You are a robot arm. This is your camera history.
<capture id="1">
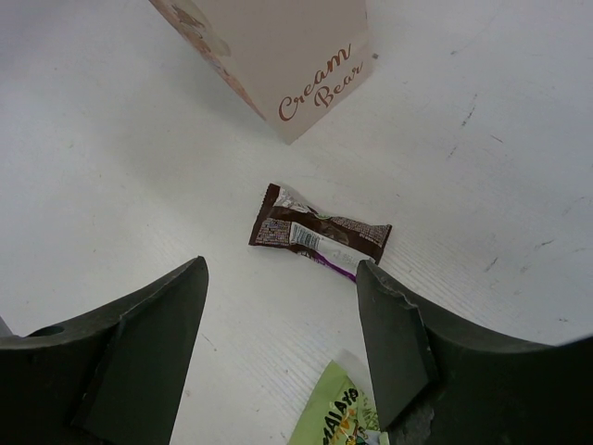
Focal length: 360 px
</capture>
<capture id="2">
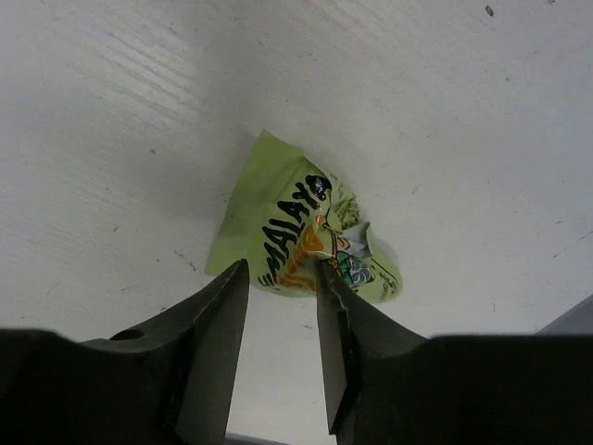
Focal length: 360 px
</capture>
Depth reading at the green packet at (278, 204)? 14.3 centimeters.
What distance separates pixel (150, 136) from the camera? 13.8 centimeters.
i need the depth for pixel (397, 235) 18.1 centimeters.
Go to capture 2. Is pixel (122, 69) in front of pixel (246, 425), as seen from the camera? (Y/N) Y.
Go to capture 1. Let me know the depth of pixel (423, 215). 31.7 centimeters.
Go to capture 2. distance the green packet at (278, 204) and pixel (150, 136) 5.5 centimeters.
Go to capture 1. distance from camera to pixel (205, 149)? 39.2 centimeters.
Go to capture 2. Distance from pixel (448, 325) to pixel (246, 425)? 16.9 centimeters.
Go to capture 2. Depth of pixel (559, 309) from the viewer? 23.4 centimeters.
